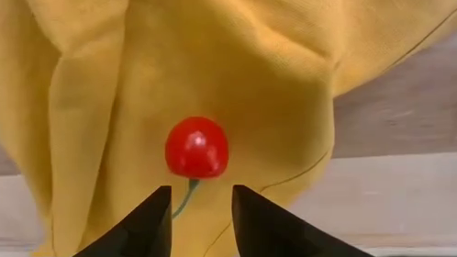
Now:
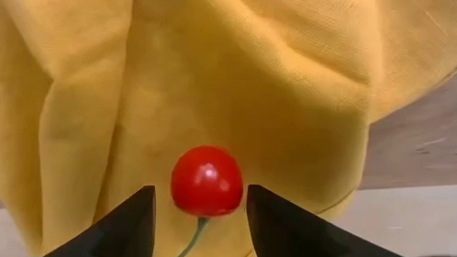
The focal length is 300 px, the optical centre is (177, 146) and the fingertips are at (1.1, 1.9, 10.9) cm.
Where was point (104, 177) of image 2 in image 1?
[106, 142]
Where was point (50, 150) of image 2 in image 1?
[58, 119]
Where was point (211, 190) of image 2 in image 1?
[201, 156]
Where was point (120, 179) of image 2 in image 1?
[120, 144]
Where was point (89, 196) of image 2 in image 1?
[93, 159]
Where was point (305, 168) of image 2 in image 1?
[282, 135]
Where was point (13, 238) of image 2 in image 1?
[25, 202]
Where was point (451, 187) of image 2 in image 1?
[417, 156]
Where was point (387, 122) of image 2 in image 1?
[356, 95]
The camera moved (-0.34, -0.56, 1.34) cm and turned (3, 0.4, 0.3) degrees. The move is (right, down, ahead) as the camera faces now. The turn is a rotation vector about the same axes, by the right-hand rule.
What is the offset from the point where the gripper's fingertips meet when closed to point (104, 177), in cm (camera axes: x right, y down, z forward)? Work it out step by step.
Same point in image 1: (106, 142)
Lens distortion: small
Without the rotation = (106, 142) rotated by (-3, -0.4, -0.3) degrees = (104, 158)
Disparity in y = 158 − 177 = -19 px
Pixels from centre = 158 − 146 = 12 px
Depth = (focal length × move down − pixels from centre × move ahead) / disparity = (300 × (-0.56) − 12 × 1.34) / (-19) = (-168 − 16.08) / (-19) = -184.08 / (-19) = 9.7 cm
Right of the camera = (x − centre x) × depth / focal length = (104 − 177) × 9.7 / 300 = -2.4 cm
Down from the camera = (y − centre y) × depth / focal length = (177 − 146) × 9.7 / 300 = 1.0 cm
From the fingertips = (right, down, depth) − fingertips = (-2.4, 1.0, 9.7) − (1.1, 1.9, 10.9) = (-3.5, -0.9, -1.2) cm
Is that point where the fingertips would close? maybe
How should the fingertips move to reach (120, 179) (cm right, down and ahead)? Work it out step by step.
Same point in image 1: (120, 144)
Lens distortion: small
Without the rotation = (120, 144) rotated by (-3, -0.4, -0.3) degrees = (118, 160)
Disparity in y = 160 − 179 = -19 px
Pixels from centre = 160 − 146 = 14 px
Depth = (focal length × move down − pixels from centre × move ahead) / disparity = (300 × (-0.56) − 14 × 1.34) / (-19) = (-168 − 18.76) / (-19) = -186.76 / (-19) = 9.8 cm
Right of the camera = (x − centre x) × depth / focal length = (120 − 177) × 9.8 / 300 = -1.9 cm
Down from the camera = (y − centre y) × depth / focal length = (179 − 146) × 9.8 / 300 = 1.1 cm
From the fingertips = (right, down, depth) − fingertips = (-1.9, 1.1, 9.8) − (1.1, 1.9, 10.9) = (-3.0, -0.8, -1.1) cm
Is that point where the fingertips would close? maybe
